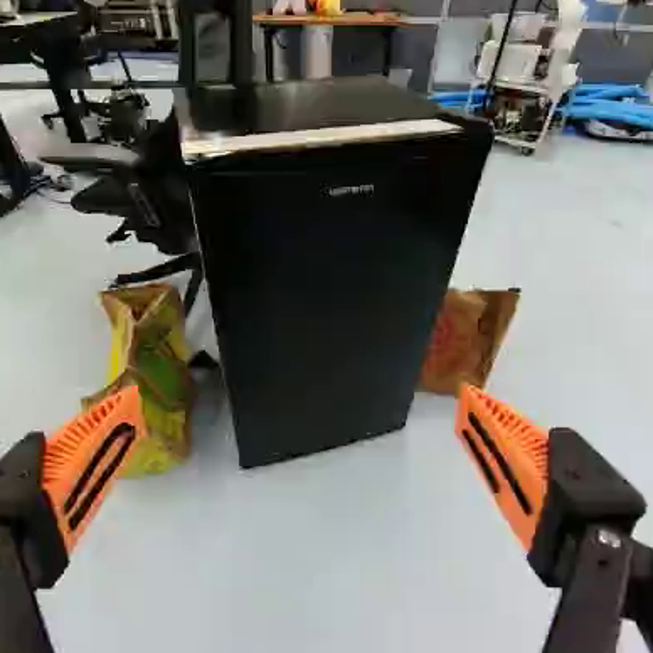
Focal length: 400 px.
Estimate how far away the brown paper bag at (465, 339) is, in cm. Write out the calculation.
Physical size ≈ 32.4 cm
Opposite edges: (444, 393), (484, 292)
Size in pixels = √((484 - 444)² + (393 - 292)²) = 109 px
Depth = focal length × physical size / size in pixels = 400 × 32.4 / 109 = 118.9 cm
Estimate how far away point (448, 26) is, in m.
2.92
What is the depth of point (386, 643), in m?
0.77
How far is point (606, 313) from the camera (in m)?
1.48
